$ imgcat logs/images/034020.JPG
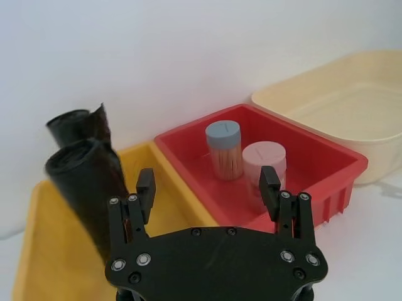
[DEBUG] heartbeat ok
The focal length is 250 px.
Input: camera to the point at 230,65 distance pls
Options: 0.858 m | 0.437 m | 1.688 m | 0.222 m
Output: 0.437 m
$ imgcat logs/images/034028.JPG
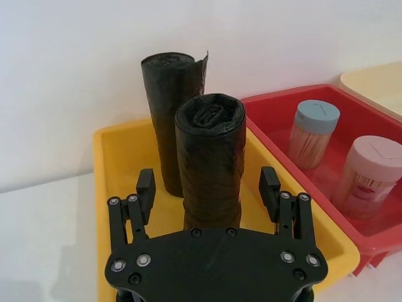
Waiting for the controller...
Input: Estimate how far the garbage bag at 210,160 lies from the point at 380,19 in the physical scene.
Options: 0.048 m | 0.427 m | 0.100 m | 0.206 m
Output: 0.427 m
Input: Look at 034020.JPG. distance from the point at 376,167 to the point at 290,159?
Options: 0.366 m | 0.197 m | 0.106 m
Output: 0.106 m
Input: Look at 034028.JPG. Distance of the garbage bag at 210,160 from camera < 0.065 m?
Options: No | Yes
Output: No
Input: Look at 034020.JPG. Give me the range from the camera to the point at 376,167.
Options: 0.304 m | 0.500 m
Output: 0.304 m
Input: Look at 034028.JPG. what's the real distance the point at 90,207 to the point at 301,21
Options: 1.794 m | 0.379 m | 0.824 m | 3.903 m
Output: 0.379 m
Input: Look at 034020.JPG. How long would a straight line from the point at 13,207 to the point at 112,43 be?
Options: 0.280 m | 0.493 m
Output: 0.280 m
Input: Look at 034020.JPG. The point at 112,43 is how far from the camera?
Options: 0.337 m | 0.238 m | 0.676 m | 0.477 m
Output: 0.337 m
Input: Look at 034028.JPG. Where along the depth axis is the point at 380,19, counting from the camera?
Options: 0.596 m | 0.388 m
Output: 0.388 m
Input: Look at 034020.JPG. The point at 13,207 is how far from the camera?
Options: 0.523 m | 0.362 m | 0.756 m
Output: 0.362 m
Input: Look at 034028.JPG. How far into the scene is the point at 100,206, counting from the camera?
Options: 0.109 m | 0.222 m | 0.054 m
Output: 0.222 m
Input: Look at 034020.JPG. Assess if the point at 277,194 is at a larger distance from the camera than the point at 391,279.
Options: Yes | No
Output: No
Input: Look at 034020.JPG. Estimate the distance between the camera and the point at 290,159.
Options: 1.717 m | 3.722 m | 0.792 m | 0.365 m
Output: 0.365 m
